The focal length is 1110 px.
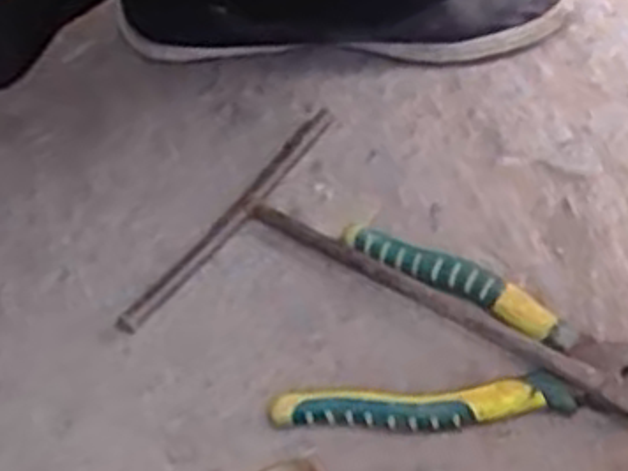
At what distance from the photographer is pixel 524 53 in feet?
2.051

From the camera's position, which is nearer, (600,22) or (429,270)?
(429,270)

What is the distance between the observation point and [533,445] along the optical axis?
50.4 cm

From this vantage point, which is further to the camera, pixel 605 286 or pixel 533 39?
pixel 533 39

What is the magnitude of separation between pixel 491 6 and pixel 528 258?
0.146 m

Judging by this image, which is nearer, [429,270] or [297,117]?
[429,270]

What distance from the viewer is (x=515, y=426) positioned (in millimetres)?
509

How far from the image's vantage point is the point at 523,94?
61.3 centimetres

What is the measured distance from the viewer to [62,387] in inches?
22.67

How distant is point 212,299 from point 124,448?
83 millimetres

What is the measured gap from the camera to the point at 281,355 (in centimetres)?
56.0

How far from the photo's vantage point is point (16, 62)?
1.766 feet

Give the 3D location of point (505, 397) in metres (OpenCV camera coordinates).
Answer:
(0.088, 0.075, 0.506)

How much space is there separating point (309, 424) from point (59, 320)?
0.476 feet

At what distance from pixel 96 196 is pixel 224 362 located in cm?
13.2

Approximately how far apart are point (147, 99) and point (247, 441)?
0.737 ft

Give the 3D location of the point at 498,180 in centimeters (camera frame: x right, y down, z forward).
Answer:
(9.9, -2.9, 58.9)

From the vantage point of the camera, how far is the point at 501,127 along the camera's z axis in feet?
1.984

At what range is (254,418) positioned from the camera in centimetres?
54.6

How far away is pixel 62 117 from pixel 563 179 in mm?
292

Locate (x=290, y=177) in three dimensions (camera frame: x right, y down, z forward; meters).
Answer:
(-0.011, -0.032, 0.615)
